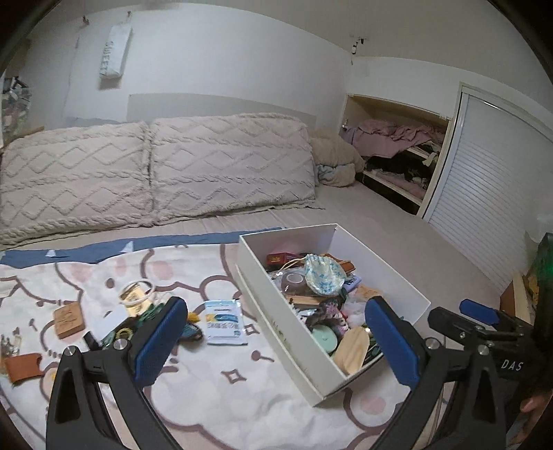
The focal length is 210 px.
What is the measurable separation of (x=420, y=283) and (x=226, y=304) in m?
0.57

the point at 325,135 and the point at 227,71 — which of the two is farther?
the point at 325,135

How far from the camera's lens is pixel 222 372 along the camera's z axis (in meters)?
0.26

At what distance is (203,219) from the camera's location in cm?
64.7

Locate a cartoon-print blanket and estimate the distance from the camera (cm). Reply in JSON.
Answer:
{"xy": [214, 387], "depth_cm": 24.0}

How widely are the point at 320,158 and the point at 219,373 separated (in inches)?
41.87

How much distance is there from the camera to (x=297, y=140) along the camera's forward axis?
0.83 m

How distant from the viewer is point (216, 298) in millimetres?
386

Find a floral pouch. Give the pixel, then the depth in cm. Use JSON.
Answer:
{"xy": [323, 273], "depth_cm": 38.2}

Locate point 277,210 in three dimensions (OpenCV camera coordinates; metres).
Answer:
(0.011, -0.099, 0.787)

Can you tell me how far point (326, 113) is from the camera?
1.27m

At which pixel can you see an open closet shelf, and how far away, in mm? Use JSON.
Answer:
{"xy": [397, 152], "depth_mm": 1007}

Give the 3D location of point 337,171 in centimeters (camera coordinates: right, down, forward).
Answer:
(35.9, -37.5, 112.2)

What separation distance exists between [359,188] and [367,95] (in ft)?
2.18

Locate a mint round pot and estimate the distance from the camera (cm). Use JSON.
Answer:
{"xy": [325, 339], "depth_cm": 28.2}

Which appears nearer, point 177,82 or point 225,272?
point 225,272

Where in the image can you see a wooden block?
(69, 320)

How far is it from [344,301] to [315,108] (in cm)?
131.1

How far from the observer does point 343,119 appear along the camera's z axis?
133.0cm

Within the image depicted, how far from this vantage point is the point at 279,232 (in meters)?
0.44

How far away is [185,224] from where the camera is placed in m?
0.61

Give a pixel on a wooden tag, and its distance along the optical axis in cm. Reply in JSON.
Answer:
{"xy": [352, 350], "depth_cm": 26.8}

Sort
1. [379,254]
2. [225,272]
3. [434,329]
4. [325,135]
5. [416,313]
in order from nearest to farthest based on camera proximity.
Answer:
[434,329] < [416,313] < [225,272] < [379,254] < [325,135]
